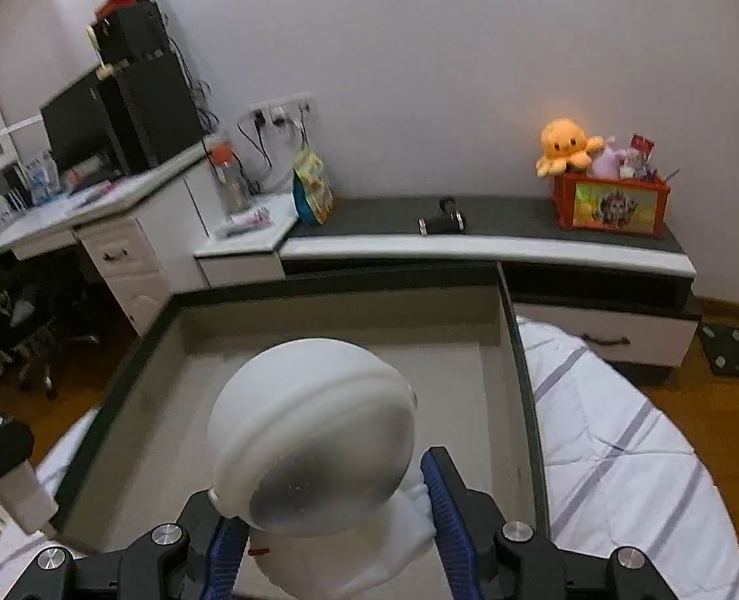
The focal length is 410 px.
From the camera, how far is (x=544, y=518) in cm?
13.8

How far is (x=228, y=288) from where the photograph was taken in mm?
322

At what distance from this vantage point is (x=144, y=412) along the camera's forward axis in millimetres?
272

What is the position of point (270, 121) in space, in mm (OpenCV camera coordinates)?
(-320, -615, 1258)

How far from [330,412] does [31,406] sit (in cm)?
212.8

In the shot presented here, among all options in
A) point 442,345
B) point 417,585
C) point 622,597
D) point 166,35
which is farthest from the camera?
point 166,35

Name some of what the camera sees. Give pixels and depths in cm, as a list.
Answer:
- striped white sheet (624,451): 20.1 cm
- low cabinet (479,241): 101.8 cm

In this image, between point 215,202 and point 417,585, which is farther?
point 215,202

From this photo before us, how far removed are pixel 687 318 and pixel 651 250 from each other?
0.701ft

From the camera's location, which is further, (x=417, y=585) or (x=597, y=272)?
(x=597, y=272)

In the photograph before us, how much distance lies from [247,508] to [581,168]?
1112 mm

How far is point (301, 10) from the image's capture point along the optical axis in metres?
1.010

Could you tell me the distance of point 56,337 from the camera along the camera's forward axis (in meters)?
1.537

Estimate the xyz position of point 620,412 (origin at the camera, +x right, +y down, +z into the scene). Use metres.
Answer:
(0.167, 0.068, 0.224)

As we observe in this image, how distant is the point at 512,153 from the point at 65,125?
66.52 inches

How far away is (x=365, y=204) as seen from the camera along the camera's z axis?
4.320ft

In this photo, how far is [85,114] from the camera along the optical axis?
1.178 metres

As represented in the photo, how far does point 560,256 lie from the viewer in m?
0.920
